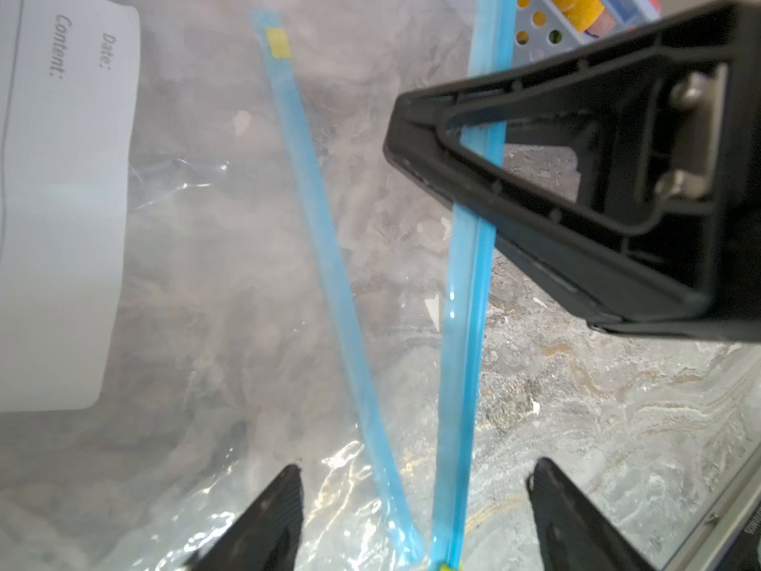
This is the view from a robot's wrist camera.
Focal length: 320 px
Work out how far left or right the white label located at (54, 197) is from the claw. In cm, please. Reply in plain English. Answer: The sideways correction needed to align the end effector with the white label located at (54, 197) is 13.9cm to the left.
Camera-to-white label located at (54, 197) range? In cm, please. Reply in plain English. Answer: The z-distance from the camera to the white label located at (54, 197) is 12.1cm.
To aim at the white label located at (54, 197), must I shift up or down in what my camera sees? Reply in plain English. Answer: Going by the hand-eye camera, the hand must shift toward the white label located at (54, 197) up.
